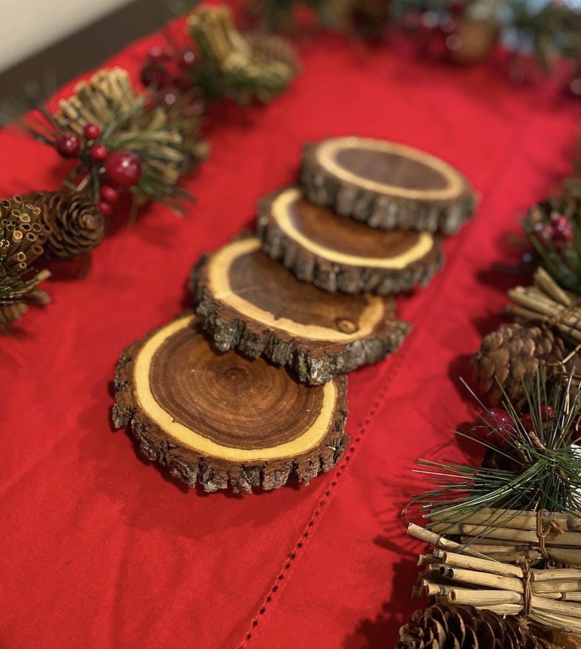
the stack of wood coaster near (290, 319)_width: 8.9 centimeters
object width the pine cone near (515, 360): 3.7 centimeters
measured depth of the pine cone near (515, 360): 47.4 centimeters
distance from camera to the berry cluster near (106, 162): 49.7 centimeters
